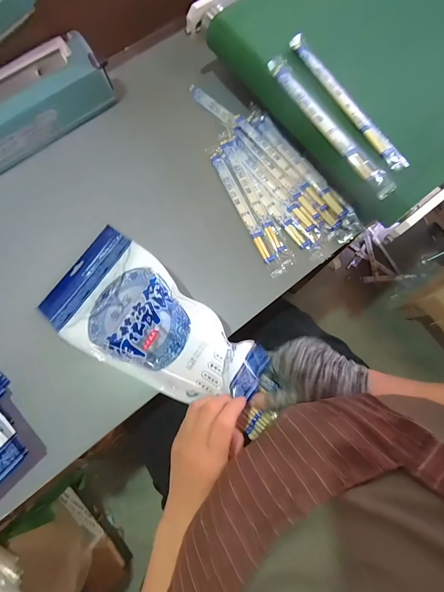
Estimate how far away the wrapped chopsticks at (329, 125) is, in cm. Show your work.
Opposite edges: (271, 60), (389, 193)
Physical size: about 22.3 cm
Size in pixels = sqrt((389 - 271)^2 + (193 - 60)^2) = 178 px
Focal length: about 290 px
Distance from the camera = focal length * physical size / size in pixels = 290 * 22.3 / 178 = 36.3 cm
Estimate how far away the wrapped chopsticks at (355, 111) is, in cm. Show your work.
Opposite edges: (293, 38), (403, 169)
Physical size: about 21.7 cm
Size in pixels = sqrt((403 - 293)^2 + (169 - 38)^2) = 171 px
Distance from the camera = focal length * physical size / size in pixels = 290 * 21.7 / 171 = 36.8 cm
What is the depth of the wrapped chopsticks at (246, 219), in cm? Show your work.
Opposite edges: (212, 148), (279, 275)
Physical size: about 21.4 cm
Size in pixels = sqrt((279 - 212)^2 + (275 - 148)^2) = 144 px
Distance from the camera = focal length * physical size / size in pixels = 290 * 21.4 / 144 = 43.1 cm
